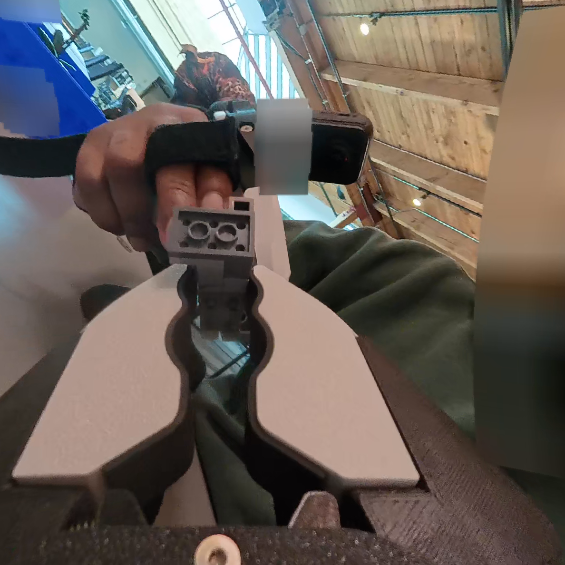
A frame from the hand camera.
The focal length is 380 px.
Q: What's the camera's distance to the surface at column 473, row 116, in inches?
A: 163.2 inches
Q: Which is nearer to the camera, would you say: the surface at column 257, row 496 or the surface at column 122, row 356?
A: the surface at column 122, row 356
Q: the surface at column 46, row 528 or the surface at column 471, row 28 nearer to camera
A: the surface at column 46, row 528
